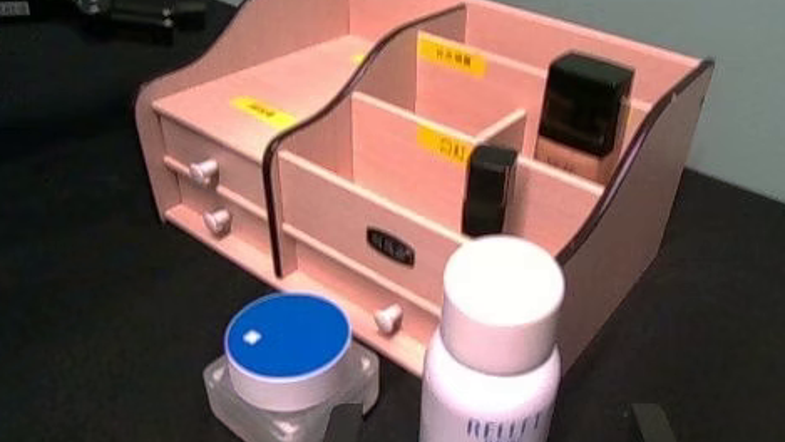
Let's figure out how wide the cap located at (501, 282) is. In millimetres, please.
About 32 millimetres.
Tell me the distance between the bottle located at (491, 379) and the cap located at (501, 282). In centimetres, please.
About 2.8 centimetres.
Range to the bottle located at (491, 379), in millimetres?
About 189 millimetres.
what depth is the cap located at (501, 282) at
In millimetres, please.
About 188 millimetres.
